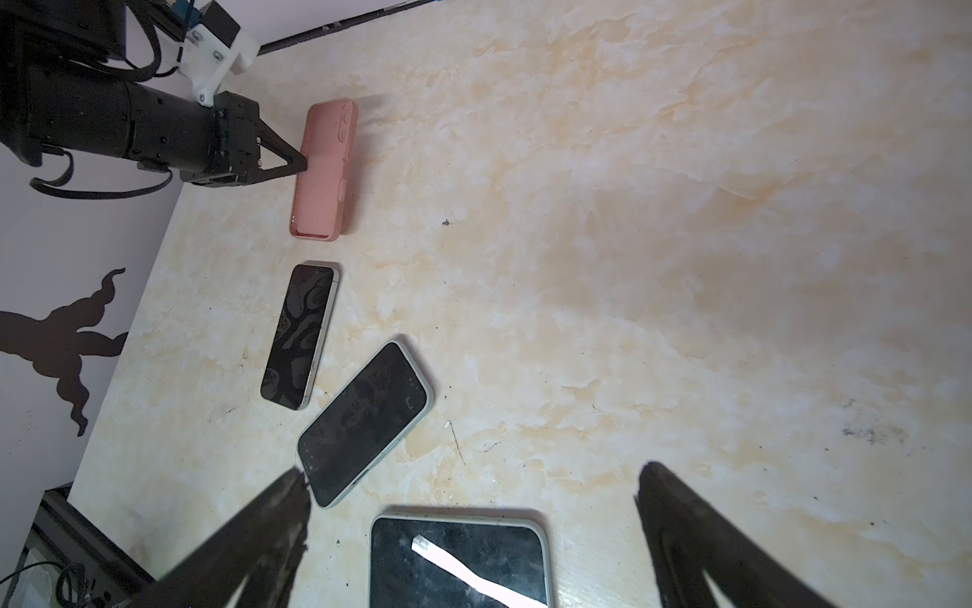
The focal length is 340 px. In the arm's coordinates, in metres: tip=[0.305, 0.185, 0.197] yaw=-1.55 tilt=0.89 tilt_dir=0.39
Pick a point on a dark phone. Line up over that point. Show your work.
Dark phone: pixel (386, 397)
Going straight down, the gripper lands at: (568, 442)
Offset right in the image ≈ -0.158 m
Offset up in the image ≈ 0.033 m
Image right, in the arm's axes = (cos(yaw), sin(yaw)) = (cos(-1.55), sin(-1.55)) = (0.021, -1.000)
Image up, in the arm's axes = (-sin(yaw), cos(yaw)) = (1.000, 0.021)
Move = offset right × image right + offset up × image up = -0.158 × (0.021, -1.000) + 0.033 × (1.000, 0.021) = (0.030, 0.159) m
Goal = tip + move = (0.305, 0.185) + (0.030, 0.159) = (0.335, 0.344) m
Distance to move = √(0.030² + 0.159²) = 0.162 m
Lined up before the move (within 0.02 m)? 0.162 ≥ 0.02, so no
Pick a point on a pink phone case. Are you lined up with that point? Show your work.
Pink phone case: pixel (315, 216)
Going straight down, the gripper lands at: (568, 442)
Offset right in the image ≈ -0.248 m
Offset up in the image ≈ 0.215 m
Image right, in the arm's axes = (cos(yaw), sin(yaw)) = (cos(-1.55), sin(-1.55)) = (0.021, -1.000)
Image up, in the arm's axes = (-sin(yaw), cos(yaw)) = (1.000, 0.021)
Move = offset right × image right + offset up × image up = -0.248 × (0.021, -1.000) + 0.215 × (1.000, 0.021) = (0.210, 0.253) m
Goal = tip + move = (0.305, 0.185) + (0.210, 0.253) = (0.515, 0.438) m
Distance to move = √(0.210² + 0.253²) = 0.329 m
Lined up (within 0.02 m)? 0.329 ≥ 0.02, so no
